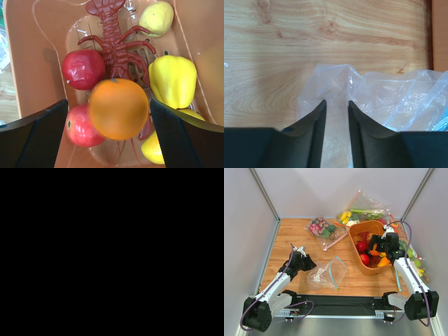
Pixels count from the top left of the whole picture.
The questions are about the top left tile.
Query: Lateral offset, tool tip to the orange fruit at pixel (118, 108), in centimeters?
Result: From here, 1 cm to the right.
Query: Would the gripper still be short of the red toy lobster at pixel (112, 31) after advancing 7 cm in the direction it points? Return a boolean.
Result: true
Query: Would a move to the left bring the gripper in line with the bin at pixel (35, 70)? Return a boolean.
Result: true
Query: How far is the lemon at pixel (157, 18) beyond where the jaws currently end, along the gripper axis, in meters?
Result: 0.16 m more.
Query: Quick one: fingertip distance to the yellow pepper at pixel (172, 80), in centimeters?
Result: The gap is 12 cm.
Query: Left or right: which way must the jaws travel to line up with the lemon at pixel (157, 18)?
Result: Easy: right.
